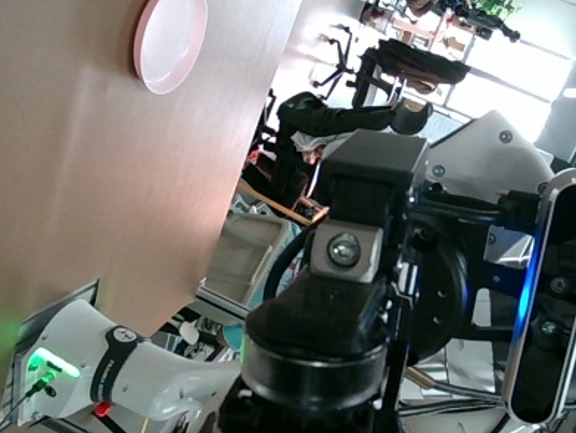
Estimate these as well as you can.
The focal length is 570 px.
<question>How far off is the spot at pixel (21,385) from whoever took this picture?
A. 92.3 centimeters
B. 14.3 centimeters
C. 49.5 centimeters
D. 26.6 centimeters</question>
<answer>A</answer>
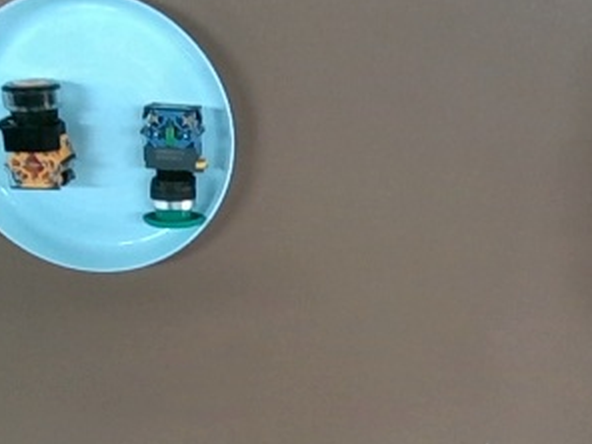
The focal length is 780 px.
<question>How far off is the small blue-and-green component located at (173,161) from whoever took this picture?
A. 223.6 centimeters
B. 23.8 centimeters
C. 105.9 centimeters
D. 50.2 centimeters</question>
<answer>D</answer>
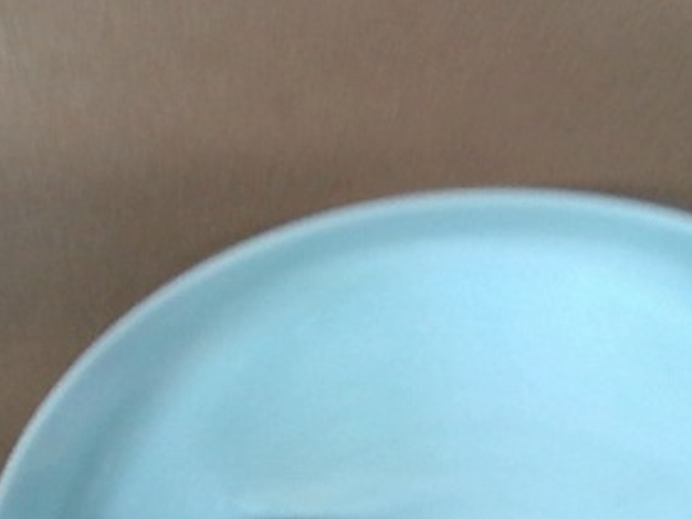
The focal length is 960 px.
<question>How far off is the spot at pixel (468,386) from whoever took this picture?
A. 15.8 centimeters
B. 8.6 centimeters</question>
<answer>A</answer>
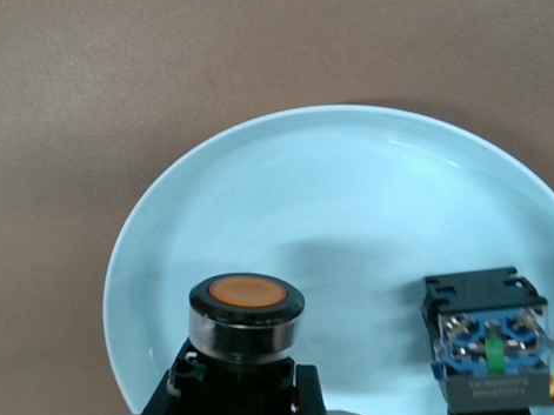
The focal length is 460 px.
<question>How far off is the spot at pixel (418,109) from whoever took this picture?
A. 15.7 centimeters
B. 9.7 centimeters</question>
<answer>A</answer>
